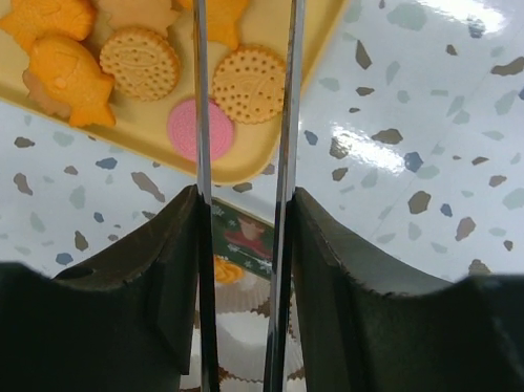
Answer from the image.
| the round lattice biscuit @ 142,62 breadth | 45 mm. |
| longest extent of the orange fish-shaped cookie @ 67,69 | 62 mm. |
| grip width for the orange fish-shaped cookie @ 67,69 | 34 mm. |
